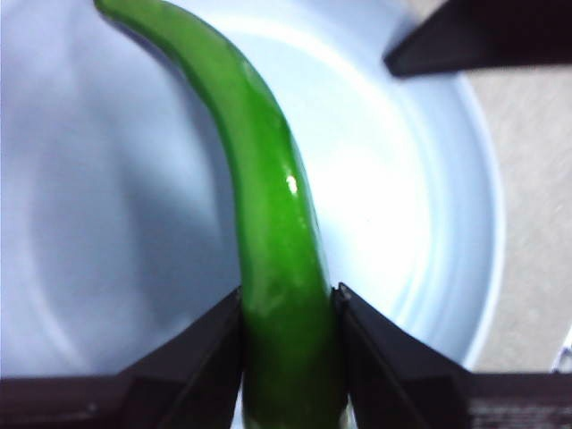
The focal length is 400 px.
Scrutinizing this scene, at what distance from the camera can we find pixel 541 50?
0.459ft

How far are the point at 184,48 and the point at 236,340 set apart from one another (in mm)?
97

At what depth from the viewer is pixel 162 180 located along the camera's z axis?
0.196 m

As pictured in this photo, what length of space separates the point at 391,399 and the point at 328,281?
42mm

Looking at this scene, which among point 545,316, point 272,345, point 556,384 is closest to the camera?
point 556,384

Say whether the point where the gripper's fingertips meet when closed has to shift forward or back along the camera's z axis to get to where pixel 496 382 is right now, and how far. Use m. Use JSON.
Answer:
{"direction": "back", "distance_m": 0.067}

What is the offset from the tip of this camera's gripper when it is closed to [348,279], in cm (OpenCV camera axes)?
(2.7, 0.3, 8.3)

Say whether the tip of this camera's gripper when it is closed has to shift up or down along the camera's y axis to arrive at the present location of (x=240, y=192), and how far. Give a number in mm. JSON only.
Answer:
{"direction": "up", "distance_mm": 36}

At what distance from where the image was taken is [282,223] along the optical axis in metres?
0.112

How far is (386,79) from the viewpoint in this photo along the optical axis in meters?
0.214

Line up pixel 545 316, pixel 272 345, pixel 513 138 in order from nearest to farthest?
pixel 272 345 → pixel 545 316 → pixel 513 138

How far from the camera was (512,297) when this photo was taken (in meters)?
0.280

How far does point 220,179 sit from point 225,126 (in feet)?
0.262

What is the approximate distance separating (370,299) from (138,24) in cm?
16.3

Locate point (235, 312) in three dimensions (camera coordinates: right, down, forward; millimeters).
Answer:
(-16, 26, 110)

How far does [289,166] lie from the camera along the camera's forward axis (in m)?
0.119

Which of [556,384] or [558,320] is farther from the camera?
[558,320]

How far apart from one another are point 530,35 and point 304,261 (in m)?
0.113

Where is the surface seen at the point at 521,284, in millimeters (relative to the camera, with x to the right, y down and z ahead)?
(159, 48, 284)

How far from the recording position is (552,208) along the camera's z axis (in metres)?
0.304

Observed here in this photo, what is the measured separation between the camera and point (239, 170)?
0.120 meters

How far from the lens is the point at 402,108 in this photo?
218 mm

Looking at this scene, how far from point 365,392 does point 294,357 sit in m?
0.019

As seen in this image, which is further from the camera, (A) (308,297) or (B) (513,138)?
(B) (513,138)

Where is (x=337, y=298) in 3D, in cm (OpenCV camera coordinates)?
(1.4, 2.6, 12.4)

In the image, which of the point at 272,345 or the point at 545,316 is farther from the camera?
the point at 545,316

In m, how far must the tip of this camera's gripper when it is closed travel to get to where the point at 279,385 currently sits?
0.024
